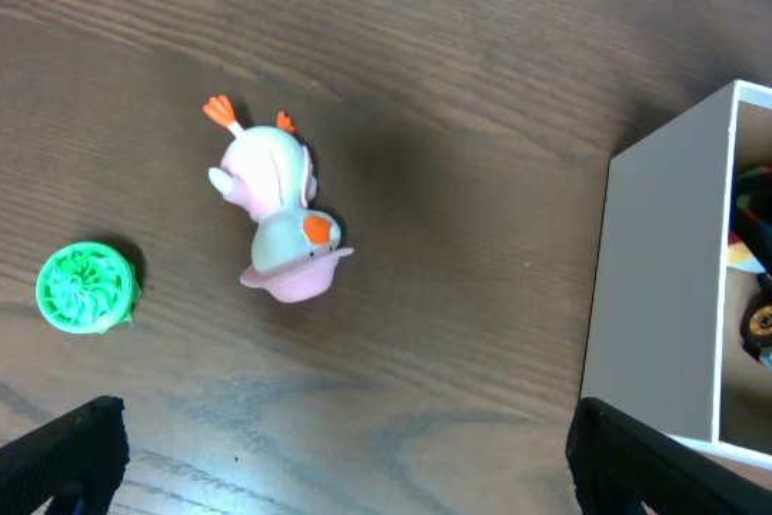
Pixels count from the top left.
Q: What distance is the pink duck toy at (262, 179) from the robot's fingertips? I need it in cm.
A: approx 18.7 centimetres
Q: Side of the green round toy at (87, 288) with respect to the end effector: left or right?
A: The green round toy at (87, 288)? left.
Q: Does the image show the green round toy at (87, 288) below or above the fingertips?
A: The green round toy at (87, 288) appears above the fingertips in the image.
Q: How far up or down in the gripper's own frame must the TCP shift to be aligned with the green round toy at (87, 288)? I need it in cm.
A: Go 5.6 centimetres down.
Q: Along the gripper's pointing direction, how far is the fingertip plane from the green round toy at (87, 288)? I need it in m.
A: 0.152 metres.
